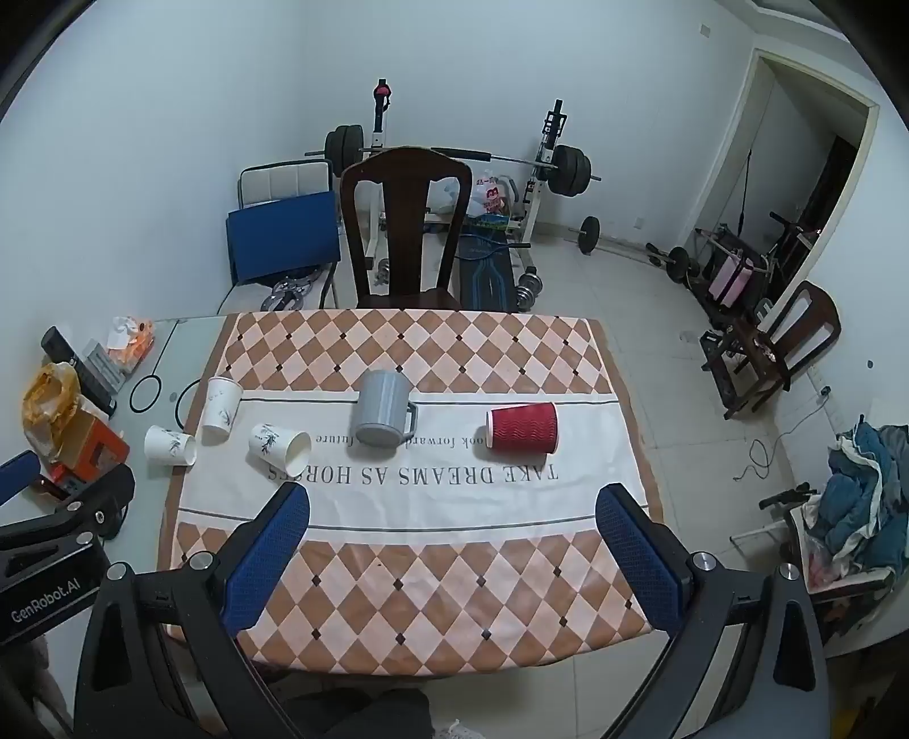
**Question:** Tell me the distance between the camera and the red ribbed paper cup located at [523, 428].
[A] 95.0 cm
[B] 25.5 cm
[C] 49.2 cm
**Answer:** C

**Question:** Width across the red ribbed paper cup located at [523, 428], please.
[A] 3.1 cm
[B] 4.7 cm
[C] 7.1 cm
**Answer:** C

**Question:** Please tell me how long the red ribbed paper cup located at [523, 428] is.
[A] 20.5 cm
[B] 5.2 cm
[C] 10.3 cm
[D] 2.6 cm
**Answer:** C

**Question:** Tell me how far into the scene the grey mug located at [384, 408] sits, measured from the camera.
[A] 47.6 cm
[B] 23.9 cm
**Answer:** A

